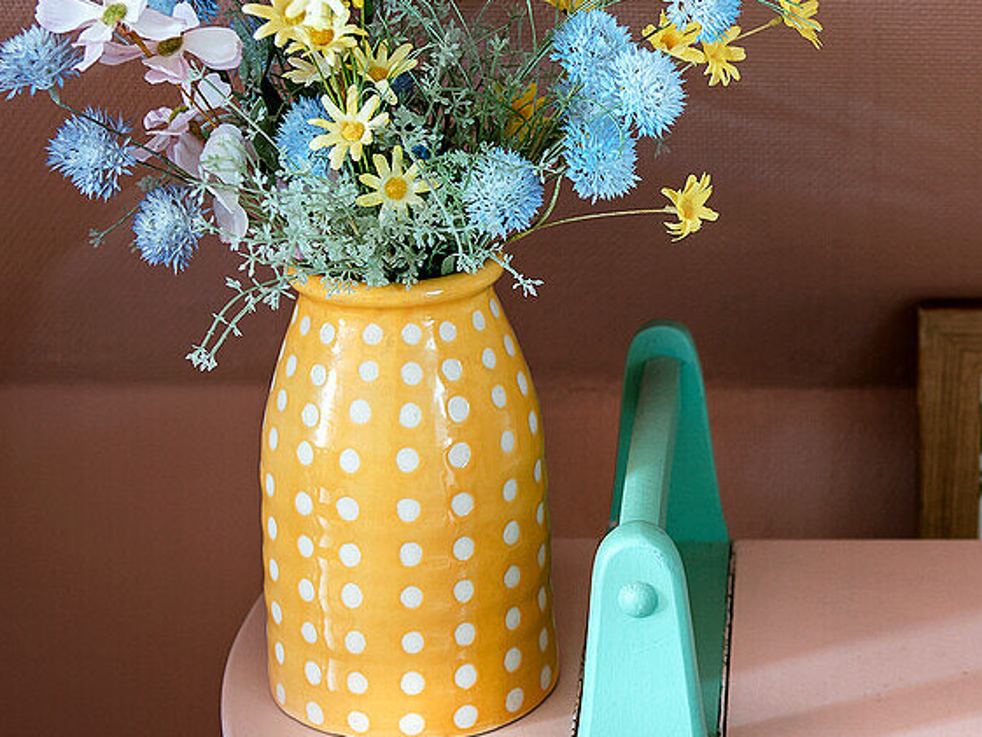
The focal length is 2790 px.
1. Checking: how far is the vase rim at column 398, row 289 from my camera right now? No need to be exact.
That's 124 cm.
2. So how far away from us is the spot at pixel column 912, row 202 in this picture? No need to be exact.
Depth: 153 cm.
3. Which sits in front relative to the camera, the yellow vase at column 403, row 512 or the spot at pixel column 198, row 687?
The yellow vase at column 403, row 512 is nearer the lens.
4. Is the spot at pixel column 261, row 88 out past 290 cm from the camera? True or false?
false
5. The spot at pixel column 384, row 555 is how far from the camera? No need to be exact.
Close to 127 cm.
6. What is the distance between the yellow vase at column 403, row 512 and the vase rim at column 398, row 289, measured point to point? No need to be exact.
Roughly 10 cm.
